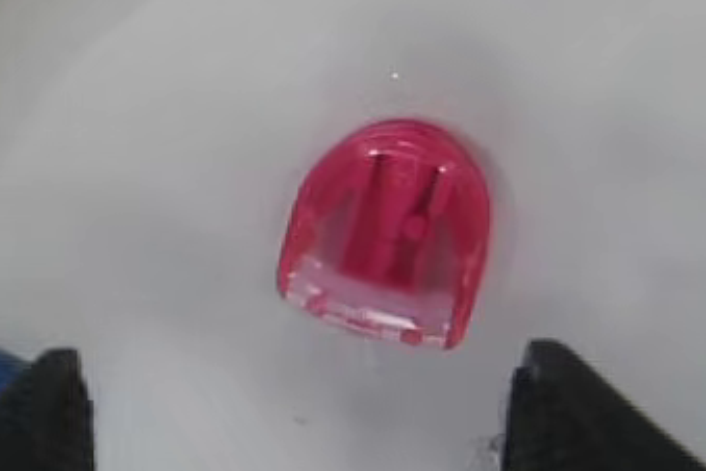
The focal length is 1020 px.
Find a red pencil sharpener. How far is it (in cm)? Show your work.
Position in the image: (386, 230)
Endpoints: (364, 334), (418, 120)
Apparent span = √((418 − 364)² + (334 − 120)²) = 221 px
True span ≈ 4.1 cm
Depth = focal length × true span / apparent span = 1020 × 4.1 / 221 = 18.9 cm
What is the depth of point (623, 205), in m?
0.191
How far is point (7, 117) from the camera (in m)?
0.215
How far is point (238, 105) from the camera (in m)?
0.204
